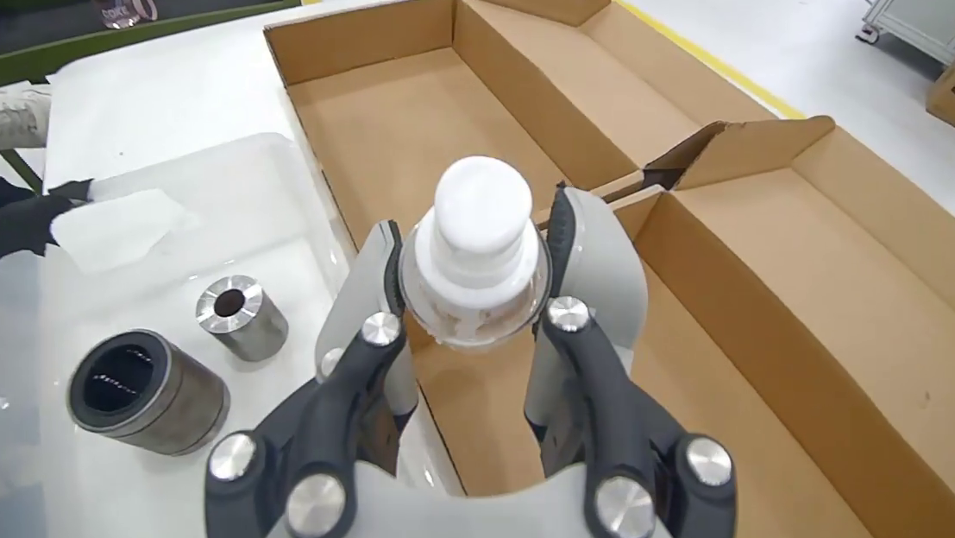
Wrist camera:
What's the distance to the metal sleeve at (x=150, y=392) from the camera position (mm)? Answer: 190
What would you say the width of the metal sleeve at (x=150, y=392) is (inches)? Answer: 2.2
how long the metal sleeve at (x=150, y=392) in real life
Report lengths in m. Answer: 0.081
